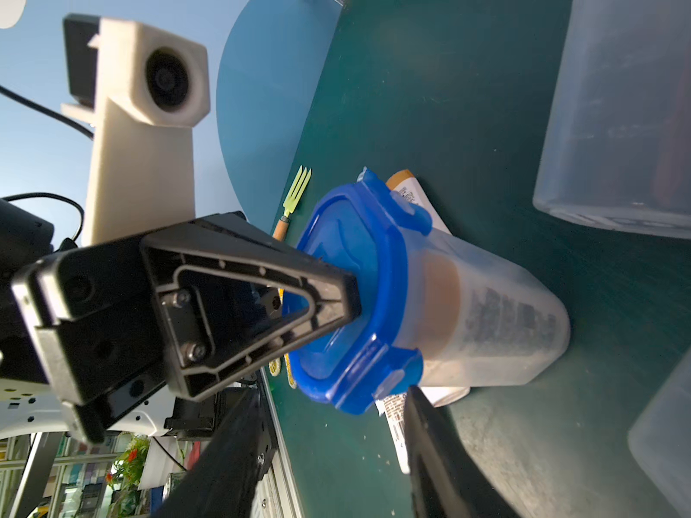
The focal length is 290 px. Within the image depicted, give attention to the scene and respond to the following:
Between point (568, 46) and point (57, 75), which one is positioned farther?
point (57, 75)

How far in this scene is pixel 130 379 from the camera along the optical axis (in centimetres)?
10.8

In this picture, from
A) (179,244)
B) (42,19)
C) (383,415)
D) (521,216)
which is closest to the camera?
(179,244)

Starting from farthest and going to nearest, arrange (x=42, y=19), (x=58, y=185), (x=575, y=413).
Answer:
(x=58, y=185) → (x=42, y=19) → (x=575, y=413)

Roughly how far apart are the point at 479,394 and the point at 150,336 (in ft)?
0.681

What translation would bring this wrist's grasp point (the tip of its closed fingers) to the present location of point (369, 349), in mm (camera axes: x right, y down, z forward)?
(14, -18, 0)

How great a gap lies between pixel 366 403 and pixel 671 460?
0.095 m

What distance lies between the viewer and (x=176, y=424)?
434 millimetres

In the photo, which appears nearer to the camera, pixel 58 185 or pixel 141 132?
pixel 141 132

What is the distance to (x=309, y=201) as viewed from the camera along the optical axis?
1.744 ft

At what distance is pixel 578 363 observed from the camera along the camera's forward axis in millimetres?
175

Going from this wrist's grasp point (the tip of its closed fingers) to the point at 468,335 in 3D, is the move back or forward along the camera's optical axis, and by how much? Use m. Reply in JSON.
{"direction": "forward", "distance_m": 0.025}

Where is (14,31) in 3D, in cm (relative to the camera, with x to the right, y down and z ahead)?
(-55.1, -35.1, 42.3)

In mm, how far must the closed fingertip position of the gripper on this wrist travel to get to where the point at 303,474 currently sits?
341

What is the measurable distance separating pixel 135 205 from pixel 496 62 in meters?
0.295

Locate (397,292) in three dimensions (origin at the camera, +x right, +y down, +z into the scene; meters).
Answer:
(0.016, 0.010, 0.097)

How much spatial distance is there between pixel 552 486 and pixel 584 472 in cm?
1.9

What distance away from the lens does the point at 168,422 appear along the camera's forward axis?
42.9 cm

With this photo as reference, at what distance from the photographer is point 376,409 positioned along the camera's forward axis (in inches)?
11.46

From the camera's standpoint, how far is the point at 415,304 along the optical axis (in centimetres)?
10.1

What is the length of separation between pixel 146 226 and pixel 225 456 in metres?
0.095

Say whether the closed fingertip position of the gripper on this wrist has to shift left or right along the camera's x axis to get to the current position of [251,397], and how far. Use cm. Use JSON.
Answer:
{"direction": "left", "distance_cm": 2.5}

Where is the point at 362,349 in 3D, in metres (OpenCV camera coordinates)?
(0.005, 0.027, 0.098)

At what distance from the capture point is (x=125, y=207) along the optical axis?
0.365 ft

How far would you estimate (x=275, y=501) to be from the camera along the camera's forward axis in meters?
0.412

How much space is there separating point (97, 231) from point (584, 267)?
0.247 meters

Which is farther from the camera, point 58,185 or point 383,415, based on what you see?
point 58,185
